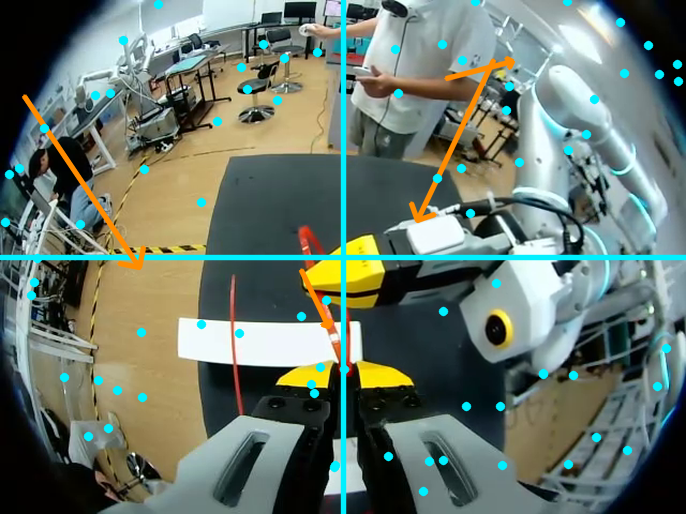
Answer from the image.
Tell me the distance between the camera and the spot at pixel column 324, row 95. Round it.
Approximately 208 cm.
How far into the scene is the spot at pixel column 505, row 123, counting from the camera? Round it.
The depth is 278 cm.
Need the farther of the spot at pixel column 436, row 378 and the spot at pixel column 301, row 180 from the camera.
The spot at pixel column 301, row 180, I'd say.
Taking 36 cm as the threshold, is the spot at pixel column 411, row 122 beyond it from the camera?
yes
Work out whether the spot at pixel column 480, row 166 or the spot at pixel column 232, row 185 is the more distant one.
The spot at pixel column 480, row 166, by depth.
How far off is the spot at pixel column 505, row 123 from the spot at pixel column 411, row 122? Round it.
Around 395 cm.
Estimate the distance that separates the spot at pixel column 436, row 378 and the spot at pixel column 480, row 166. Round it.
249 cm or so.
